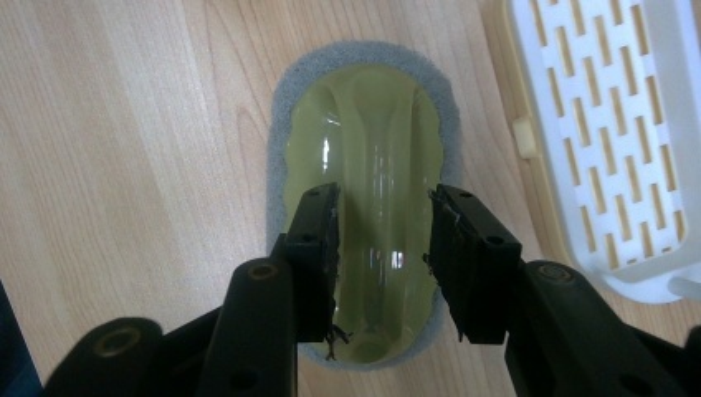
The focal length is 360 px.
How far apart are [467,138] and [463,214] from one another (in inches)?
3.73

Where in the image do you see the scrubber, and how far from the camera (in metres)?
(364, 149), 0.120 metres

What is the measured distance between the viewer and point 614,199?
0.163m

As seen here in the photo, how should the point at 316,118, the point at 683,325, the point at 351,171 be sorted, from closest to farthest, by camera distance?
1. the point at 351,171
2. the point at 316,118
3. the point at 683,325

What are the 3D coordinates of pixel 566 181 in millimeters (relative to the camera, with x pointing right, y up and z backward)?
(97, 8, -160)

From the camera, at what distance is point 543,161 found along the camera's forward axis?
0.163 meters

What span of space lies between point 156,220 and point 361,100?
110mm

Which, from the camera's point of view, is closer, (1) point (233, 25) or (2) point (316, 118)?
(2) point (316, 118)

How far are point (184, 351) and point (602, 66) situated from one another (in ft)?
0.627

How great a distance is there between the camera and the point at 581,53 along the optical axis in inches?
6.20

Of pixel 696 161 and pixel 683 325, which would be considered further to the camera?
pixel 683 325

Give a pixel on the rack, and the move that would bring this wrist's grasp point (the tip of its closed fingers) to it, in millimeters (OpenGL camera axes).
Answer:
(614,139), offset (111, 33, -49)

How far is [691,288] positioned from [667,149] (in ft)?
0.204

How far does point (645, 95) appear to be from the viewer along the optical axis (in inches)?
6.34

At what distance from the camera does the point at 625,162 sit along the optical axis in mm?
163

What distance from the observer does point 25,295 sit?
6.34 inches

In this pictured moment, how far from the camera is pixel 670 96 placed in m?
0.159

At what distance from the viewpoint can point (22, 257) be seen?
0.524ft

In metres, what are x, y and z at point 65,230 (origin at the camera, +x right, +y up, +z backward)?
(-0.128, -0.015, -0.160)
